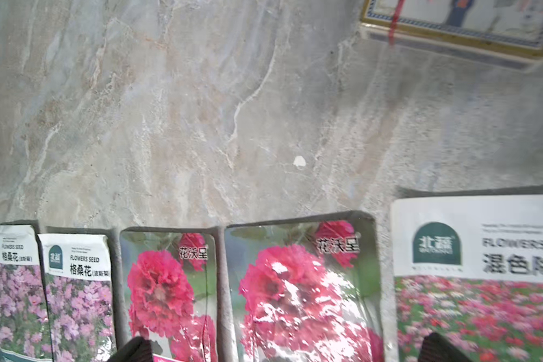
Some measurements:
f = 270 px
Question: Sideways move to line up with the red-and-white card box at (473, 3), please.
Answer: With respect to the gripper tips, the lateral displacement of the red-and-white card box at (473, 3) is 9.6 centimeters to the right.

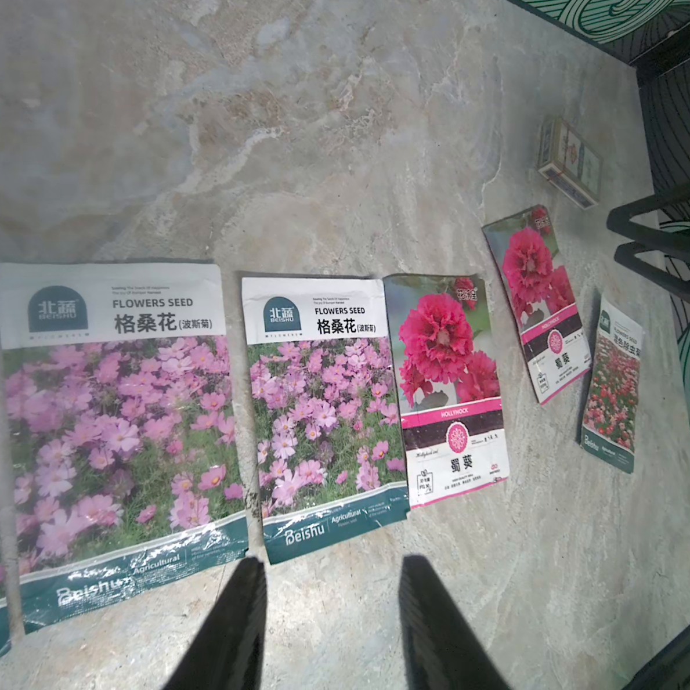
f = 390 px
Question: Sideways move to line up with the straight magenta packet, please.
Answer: With respect to the gripper tips, the lateral displacement of the straight magenta packet is 9.5 centimeters to the right.

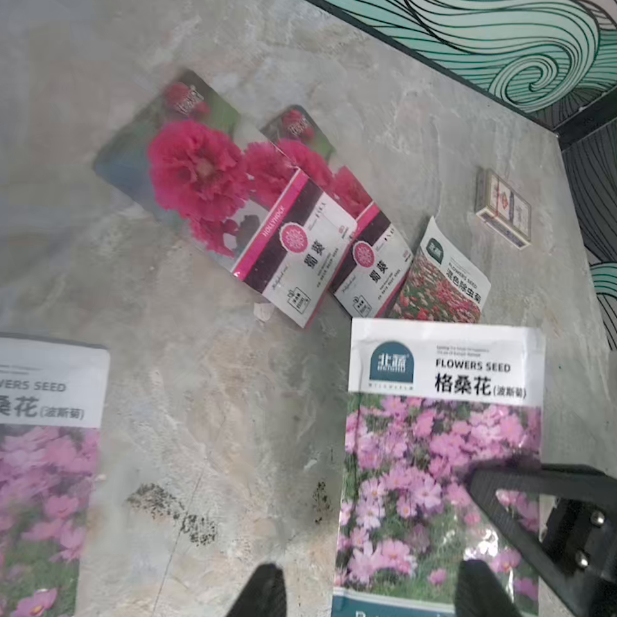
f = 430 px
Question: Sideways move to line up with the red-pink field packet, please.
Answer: With respect to the gripper tips, the lateral displacement of the red-pink field packet is 7.7 centimeters to the right.

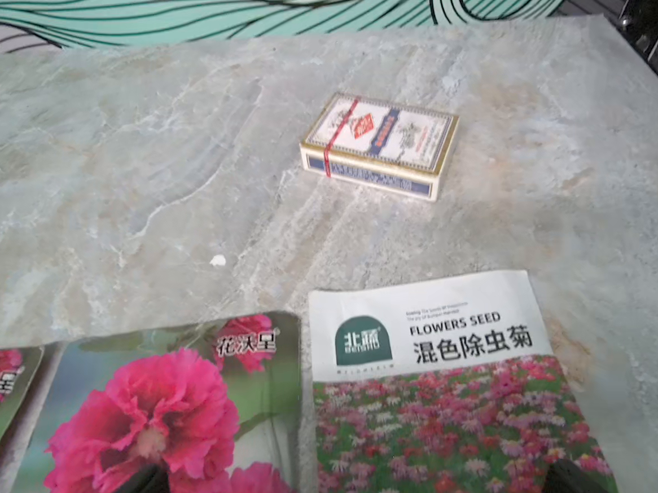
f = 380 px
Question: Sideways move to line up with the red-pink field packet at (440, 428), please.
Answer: With respect to the gripper tips, the lateral displacement of the red-pink field packet at (440, 428) is 3.9 centimeters to the right.

